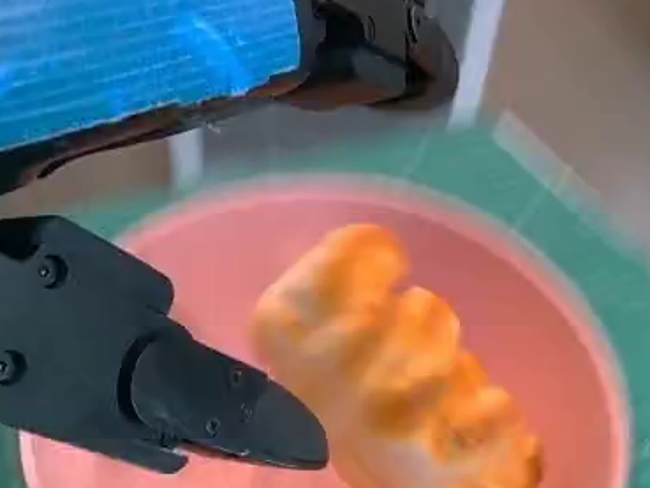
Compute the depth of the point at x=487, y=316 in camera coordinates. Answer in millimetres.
Approximately 285 mm.

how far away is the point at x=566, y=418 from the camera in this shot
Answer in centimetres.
Close to 24.5 cm.

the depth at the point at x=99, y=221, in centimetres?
I'd estimate 43.2 cm.

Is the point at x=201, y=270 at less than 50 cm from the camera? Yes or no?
yes

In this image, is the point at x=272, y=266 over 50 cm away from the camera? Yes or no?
no

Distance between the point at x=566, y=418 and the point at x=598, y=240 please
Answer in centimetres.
Somewhere around 24.2 cm.

